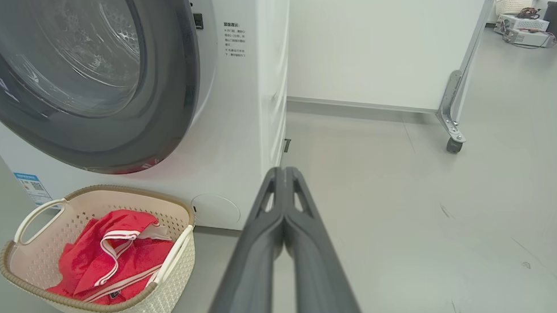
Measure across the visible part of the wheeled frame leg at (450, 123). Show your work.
Physical span ≈ 23.9 cm
Edge pixels: (448, 78), (452, 152)
Span in the image = √((452 − 448)² + (152 − 78)²) = 74 px
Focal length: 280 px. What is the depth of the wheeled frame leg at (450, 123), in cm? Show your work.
Depth = focal length × physical span / span in the image = 280 × 23.9 / 74 = 90.4 cm
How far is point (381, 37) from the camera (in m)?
0.850
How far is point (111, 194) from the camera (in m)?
0.540
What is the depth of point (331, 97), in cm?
100.7
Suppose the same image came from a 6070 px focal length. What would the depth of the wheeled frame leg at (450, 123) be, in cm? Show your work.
Depth = focal length × physical span / span in the image = 6070 × 23.9 / 74 = 1960.4 cm
